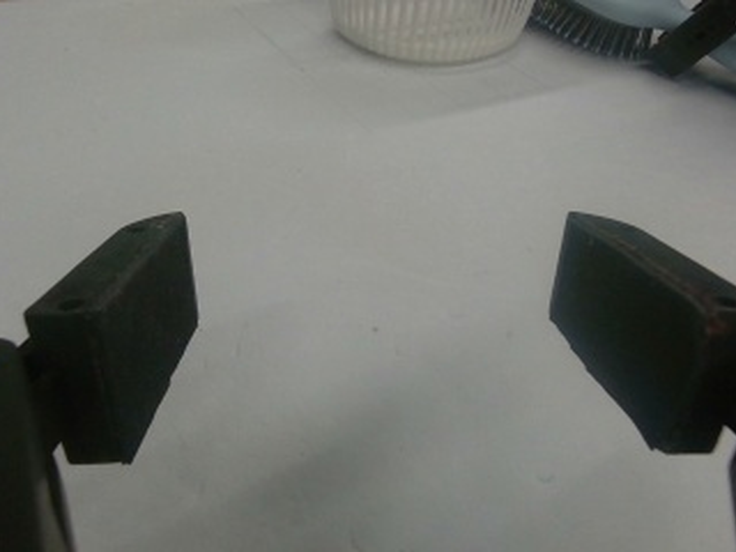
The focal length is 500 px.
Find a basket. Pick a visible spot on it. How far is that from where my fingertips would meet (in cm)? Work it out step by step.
Where the fingertips would meet: at (372, 254), depth ≈ 10.8 cm
Basket: at (431, 26), depth ≈ 26.6 cm
Ahead = object depth - fingertip depth = 26.6 - 10.8 = 15.8 cm
Right of the fingertips ≈ 3.9 cm
Down from the fingertips ≈ -12.9 cm
Total distance = sqrt(ahead^2 + right^2 + down^2) = sqrt(15.8^2 + 3.9^2 + (-12.9)^2) = 20.8 cm
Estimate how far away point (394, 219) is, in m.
0.19
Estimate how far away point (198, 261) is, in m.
0.17
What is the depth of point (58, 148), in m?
0.21
